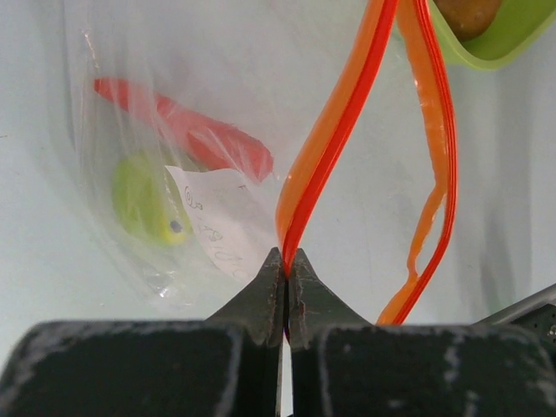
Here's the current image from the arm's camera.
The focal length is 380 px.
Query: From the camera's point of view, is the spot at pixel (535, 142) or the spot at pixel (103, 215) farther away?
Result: The spot at pixel (535, 142)
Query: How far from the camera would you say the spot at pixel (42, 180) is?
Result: Approximately 27.3 centimetres
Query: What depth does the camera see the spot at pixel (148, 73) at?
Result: Approximately 29.1 centimetres
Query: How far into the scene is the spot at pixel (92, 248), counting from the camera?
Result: Approximately 29.1 centimetres
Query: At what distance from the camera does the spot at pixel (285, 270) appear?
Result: Approximately 11.5 centimetres
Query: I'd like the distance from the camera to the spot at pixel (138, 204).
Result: Approximately 29.9 centimetres
